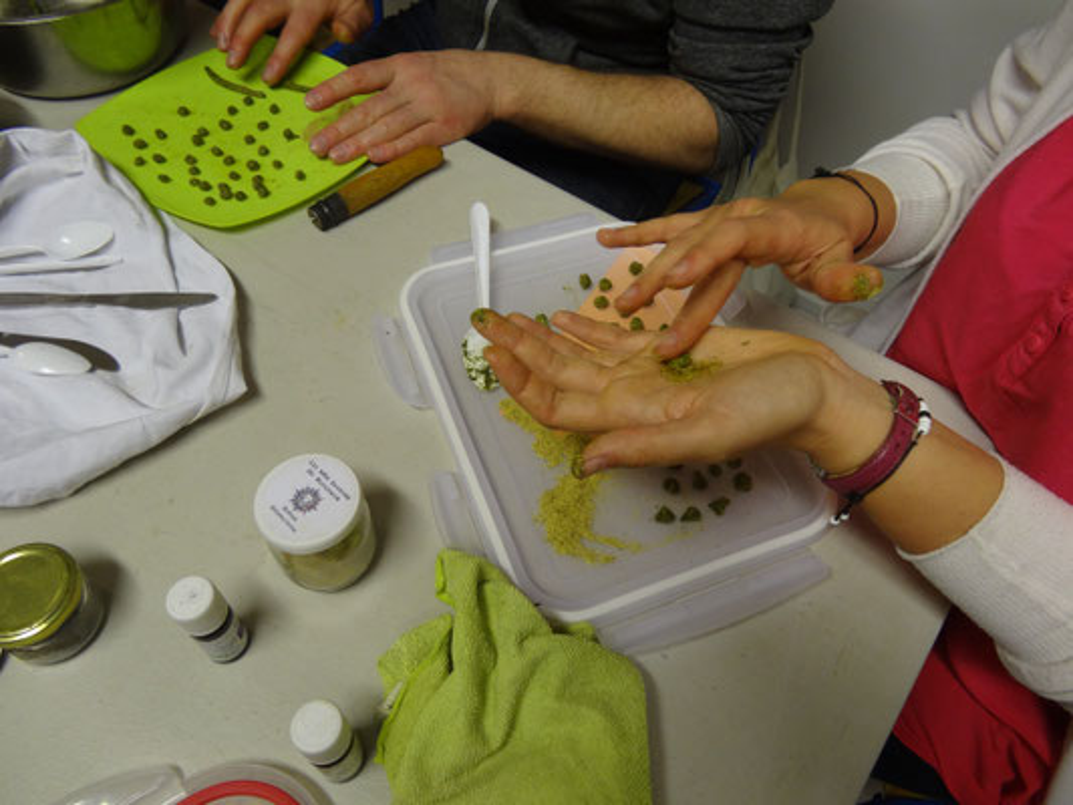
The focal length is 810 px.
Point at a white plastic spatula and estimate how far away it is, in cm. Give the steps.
Position in the image: (484, 300)
Edges: (480, 202), (480, 387)
Size in the image = 387 - 202 = 185 px
Physical size: about 11.4 cm
Depth = focal length * physical size / size in the image = 810 * 11.4 / 185 = 49.9 cm
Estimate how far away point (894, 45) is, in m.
0.817
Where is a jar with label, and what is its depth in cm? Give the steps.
Position in the image: (317, 522)
Edges: (288, 459), (345, 586)
Size in the image = sqrt((345 - 288)^2 + (586 - 459)^2) = 139 px
Physical size: about 6.5 cm
Depth = focal length * physical size / size in the image = 810 * 6.5 / 139 = 37.9 cm
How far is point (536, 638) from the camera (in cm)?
38.2
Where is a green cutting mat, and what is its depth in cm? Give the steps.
Position in the image: (220, 137)
Edges: (79, 131), (365, 157)
Size in the image = sqrt((365 - 79)^2 + (157 - 131)^2) = 287 px
Physical size: about 21.1 cm
Depth = focal length * physical size / size in the image = 810 * 21.1 / 287 = 59.6 cm
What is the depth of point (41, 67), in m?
0.591
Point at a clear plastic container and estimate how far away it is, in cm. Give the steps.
Position in the image: (625, 502)
Edges: (403, 288), (749, 614)
Size in the image = sqrt((749 - 403)^2 + (614 - 288)^2) = 475 px
Physical size: about 26.9 cm
Depth = focal length * physical size / size in the image = 810 * 26.9 / 475 = 45.9 cm
